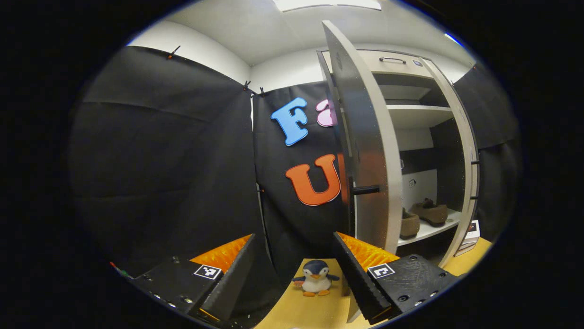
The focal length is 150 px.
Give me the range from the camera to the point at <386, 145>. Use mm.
132
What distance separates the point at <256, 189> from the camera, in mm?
1048
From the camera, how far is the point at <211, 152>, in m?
0.729
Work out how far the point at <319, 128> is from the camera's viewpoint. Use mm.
1031
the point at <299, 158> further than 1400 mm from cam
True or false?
false
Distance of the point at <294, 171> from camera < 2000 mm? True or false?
true
